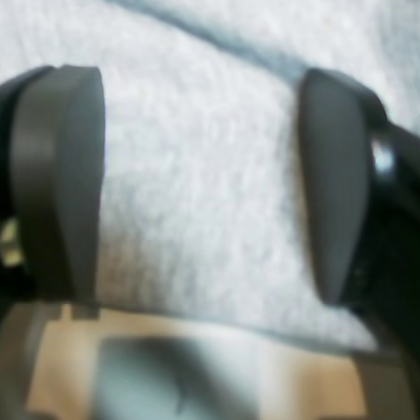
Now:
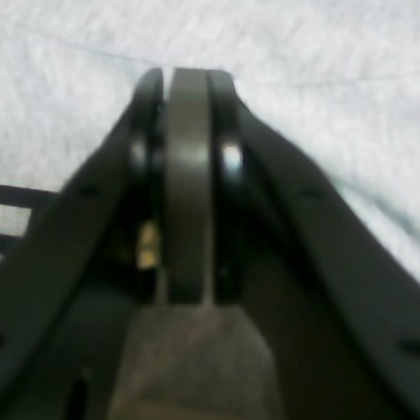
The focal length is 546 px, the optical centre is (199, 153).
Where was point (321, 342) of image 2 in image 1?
on the gripper
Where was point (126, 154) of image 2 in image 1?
on the gripper
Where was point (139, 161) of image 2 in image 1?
on the gripper
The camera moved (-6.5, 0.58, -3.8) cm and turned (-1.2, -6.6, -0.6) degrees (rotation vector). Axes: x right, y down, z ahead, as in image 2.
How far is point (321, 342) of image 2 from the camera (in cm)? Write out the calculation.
Same point in image 1: it moves with the camera, so can't triangulate
Estimated depth ≈ 6.9 cm
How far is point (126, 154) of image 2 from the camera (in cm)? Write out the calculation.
Same point in image 1: it moves with the camera, so can't triangulate
Estimated depth ≈ 9.2 cm
